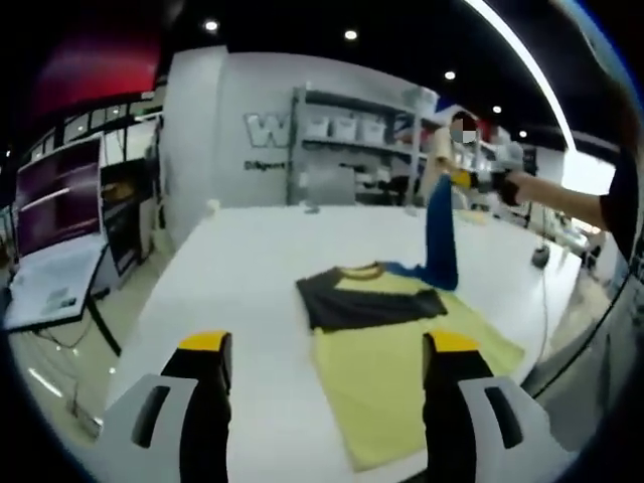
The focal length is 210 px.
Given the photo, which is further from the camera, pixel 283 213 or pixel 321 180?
pixel 321 180

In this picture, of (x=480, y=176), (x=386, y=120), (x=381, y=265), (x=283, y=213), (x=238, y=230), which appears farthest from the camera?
(x=386, y=120)

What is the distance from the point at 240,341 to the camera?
0.30 metres

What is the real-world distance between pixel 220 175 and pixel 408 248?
2.51 m

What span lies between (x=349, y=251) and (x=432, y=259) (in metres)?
0.26

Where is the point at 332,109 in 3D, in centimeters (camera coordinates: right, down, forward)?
(8.4, -180.5, 252.0)

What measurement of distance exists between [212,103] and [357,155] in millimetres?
2096

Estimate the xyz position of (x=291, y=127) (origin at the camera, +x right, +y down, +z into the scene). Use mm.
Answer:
(-458, -1496, 2495)

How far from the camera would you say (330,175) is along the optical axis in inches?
79.43

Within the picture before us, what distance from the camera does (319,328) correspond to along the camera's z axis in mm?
337

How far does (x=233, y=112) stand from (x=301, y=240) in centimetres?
244.2

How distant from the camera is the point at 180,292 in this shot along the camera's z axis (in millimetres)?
384

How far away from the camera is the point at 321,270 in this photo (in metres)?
0.54

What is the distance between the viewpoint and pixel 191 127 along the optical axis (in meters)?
1.84

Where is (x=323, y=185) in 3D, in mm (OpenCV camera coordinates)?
(-28, -540, 2017)

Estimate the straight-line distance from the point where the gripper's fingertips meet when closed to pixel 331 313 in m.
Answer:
0.27

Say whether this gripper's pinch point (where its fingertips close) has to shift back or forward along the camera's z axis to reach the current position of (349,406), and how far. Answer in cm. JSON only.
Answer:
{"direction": "forward", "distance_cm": 8.5}

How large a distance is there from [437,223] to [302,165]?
191.1 cm

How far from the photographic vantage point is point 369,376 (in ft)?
0.83

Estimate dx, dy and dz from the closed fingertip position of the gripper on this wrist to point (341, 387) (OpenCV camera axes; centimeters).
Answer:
(2.3, 14.4, 11.2)

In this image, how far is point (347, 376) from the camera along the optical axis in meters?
0.25

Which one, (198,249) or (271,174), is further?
(271,174)

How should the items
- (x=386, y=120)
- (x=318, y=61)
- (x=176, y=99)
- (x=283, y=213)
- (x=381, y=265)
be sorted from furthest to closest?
(x=386, y=120), (x=318, y=61), (x=176, y=99), (x=283, y=213), (x=381, y=265)

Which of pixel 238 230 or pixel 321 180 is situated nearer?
pixel 238 230

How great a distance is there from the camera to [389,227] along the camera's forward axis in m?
0.92

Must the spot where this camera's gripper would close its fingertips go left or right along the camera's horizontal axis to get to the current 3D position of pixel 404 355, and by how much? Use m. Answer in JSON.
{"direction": "right", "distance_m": 0.125}

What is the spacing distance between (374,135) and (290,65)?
153.1 cm
